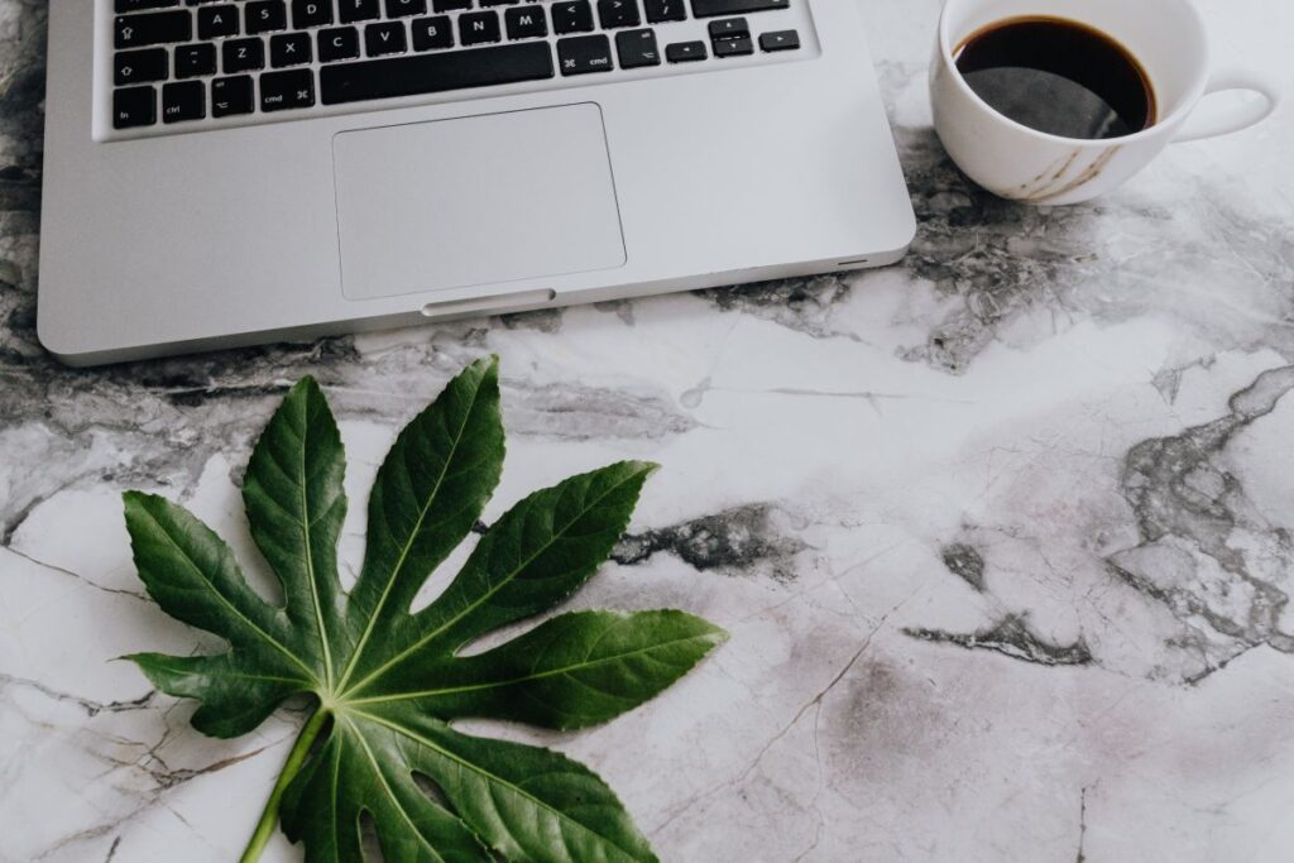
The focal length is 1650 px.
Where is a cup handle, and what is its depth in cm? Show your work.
Pixel: (1233, 110)
Opposite edges: (1174, 142), (1271, 84)
Span in the image = √((1271 - 1174)² + (142 - 84)²) = 113 px
Real span ≈ 4.3 cm
Depth = focal length × real span / span in the image = 1650 × 4.3 / 113 = 62.8 cm
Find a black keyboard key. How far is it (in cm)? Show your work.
Pixel: (436, 72)
Opposite edges: (320, 86), (550, 60)
Span in the image = √((550 - 320)² + (86 - 60)²) = 231 px
Real span ≈ 9.1 cm
Depth = focal length × real span / span in the image = 1650 × 9.1 / 231 = 65.0 cm
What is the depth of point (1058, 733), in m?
0.60
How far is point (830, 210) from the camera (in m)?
0.64
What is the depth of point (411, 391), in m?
0.64
